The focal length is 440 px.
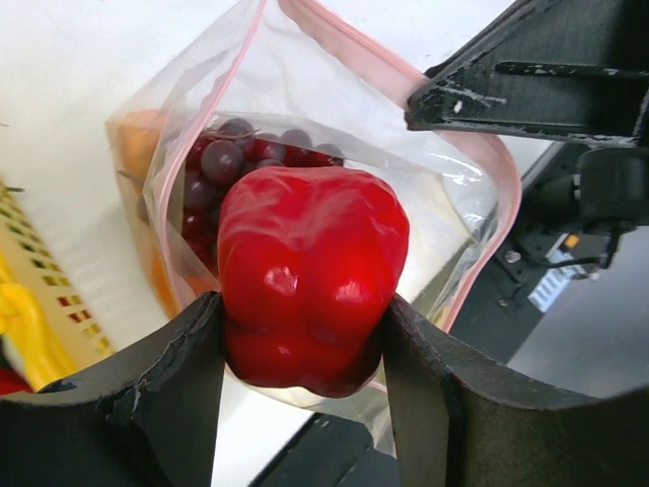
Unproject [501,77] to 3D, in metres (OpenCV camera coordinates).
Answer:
(0.066, -0.062, 0.165)

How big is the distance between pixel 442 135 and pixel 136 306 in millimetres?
345

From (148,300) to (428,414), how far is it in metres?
0.39

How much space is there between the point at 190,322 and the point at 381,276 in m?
0.05

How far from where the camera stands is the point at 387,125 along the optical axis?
200 mm

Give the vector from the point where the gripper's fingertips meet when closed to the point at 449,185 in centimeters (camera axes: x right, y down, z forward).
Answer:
(6.3, -4.9, 5.2)

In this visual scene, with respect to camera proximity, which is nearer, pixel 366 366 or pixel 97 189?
pixel 366 366

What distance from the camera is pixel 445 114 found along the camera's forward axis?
0.17m

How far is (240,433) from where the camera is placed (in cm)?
43.3

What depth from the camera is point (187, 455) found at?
0.09 meters

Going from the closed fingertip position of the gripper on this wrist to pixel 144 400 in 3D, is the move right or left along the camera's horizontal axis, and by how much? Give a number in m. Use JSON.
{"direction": "left", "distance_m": 0.024}

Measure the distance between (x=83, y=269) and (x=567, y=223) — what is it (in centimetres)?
52.1

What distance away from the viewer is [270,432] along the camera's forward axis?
44.1 centimetres

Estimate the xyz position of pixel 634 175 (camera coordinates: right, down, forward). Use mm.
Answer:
(286, -63, 406)

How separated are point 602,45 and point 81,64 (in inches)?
17.47

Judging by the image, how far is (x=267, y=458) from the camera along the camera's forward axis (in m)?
0.44

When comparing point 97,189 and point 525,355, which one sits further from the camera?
point 525,355

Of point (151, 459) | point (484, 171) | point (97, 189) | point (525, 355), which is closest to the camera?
point (151, 459)

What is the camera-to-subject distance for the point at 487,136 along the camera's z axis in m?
0.18

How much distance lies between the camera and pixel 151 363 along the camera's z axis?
82mm

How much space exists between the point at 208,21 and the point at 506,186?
1.322ft

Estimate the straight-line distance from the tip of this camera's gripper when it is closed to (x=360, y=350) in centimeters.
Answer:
2.9

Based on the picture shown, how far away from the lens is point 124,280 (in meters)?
0.42

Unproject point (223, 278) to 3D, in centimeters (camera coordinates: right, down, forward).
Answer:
(-2.9, 1.0, 12.4)

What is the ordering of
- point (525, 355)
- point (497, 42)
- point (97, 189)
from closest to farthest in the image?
1. point (497, 42)
2. point (97, 189)
3. point (525, 355)

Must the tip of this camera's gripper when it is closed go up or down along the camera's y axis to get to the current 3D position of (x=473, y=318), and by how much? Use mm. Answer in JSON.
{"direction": "down", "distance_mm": 66}

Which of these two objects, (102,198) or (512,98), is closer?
(512,98)
